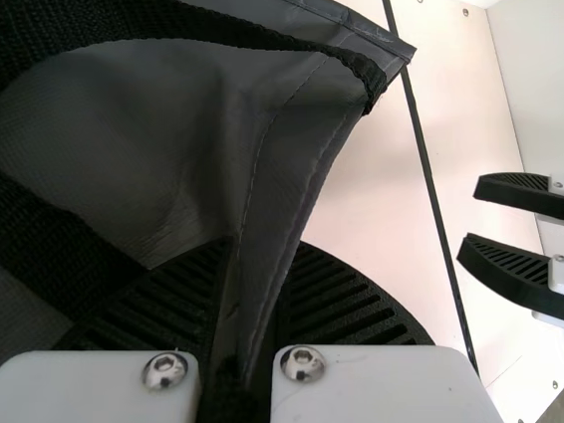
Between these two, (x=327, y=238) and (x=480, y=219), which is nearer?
(x=327, y=238)

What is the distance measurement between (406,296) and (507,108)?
462 mm

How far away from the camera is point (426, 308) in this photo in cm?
48.4

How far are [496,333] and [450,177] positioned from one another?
24.3cm

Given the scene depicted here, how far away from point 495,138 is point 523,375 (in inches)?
15.22

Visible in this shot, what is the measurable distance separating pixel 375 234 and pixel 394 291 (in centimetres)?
7.1

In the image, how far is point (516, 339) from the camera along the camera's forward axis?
60.0 centimetres

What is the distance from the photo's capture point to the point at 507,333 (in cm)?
58.8

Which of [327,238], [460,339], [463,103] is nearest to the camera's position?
[327,238]

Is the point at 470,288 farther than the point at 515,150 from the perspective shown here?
No

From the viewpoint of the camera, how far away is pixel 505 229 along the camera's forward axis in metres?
0.63

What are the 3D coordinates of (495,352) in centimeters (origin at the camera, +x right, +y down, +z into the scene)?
(31.3, 20.7, 56.0)

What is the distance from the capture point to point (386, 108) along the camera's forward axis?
503 mm

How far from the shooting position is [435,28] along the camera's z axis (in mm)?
606

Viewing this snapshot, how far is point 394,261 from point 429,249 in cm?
7.5

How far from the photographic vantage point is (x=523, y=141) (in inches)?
27.61

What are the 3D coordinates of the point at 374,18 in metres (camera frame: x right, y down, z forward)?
(0.124, -0.260, 0.520)

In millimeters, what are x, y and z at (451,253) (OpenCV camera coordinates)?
(235, 58, 533)

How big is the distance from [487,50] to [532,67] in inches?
3.18

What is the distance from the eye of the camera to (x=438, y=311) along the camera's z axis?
1.631 ft

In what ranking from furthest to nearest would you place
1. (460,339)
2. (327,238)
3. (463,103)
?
(463,103), (460,339), (327,238)

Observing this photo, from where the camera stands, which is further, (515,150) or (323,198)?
(515,150)

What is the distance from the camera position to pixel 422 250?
0.50 m
